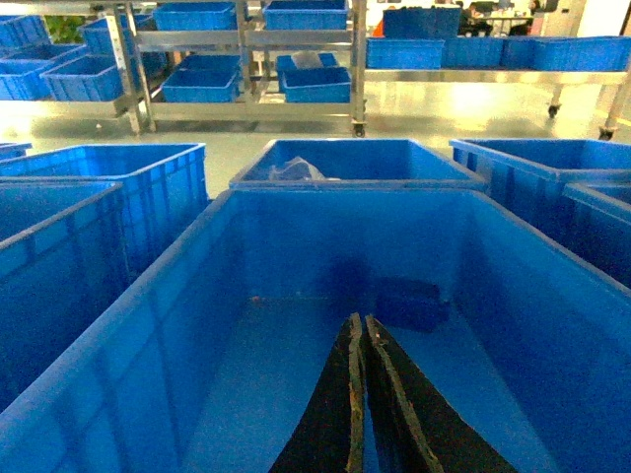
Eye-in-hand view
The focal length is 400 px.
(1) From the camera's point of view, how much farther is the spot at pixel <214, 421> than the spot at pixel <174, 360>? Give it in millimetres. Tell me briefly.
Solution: Around 64 mm, I think.
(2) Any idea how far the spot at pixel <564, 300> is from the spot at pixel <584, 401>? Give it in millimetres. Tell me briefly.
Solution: Roughly 72 mm in a straight line.
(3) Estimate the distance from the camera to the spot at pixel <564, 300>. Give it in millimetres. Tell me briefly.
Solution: The depth is 300 mm.
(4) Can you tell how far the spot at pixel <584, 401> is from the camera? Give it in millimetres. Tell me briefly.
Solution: Around 278 mm.
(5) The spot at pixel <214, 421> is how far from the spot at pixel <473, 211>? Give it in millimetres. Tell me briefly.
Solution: Roughly 362 mm in a straight line.
